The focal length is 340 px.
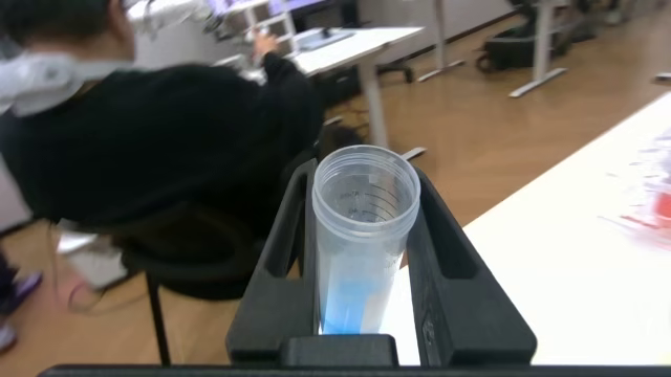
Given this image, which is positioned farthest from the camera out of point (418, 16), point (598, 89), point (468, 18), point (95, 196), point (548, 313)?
point (468, 18)

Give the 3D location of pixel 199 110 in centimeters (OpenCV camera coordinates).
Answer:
(-21.4, -12.7, 55.9)

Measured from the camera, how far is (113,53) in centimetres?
56.8

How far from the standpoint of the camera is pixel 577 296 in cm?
34.2

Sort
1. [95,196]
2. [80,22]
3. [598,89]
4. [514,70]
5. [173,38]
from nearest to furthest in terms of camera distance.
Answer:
[80,22], [95,196], [598,89], [173,38], [514,70]

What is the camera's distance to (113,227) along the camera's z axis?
0.622 metres

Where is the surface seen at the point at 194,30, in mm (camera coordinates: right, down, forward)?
(-1006, -1168, 2509)

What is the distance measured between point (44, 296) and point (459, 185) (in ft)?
7.308

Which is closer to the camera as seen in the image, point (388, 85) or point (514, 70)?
point (514, 70)

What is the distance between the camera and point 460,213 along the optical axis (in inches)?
60.02

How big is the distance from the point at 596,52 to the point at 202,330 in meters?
3.350

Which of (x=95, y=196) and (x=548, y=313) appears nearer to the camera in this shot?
(x=548, y=313)

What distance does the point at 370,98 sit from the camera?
1691 millimetres

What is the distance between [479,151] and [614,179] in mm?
1518

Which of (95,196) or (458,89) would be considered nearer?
(95,196)

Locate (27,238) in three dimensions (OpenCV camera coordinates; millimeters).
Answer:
(-2148, 362, 2387)

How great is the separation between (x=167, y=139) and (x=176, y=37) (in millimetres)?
2352

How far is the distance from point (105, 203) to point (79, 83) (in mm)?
204

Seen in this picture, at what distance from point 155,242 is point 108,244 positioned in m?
1.065

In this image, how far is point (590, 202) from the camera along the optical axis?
43.9 centimetres

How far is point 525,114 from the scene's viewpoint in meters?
2.110

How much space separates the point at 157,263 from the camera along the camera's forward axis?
0.879 metres

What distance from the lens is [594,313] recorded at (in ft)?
1.061
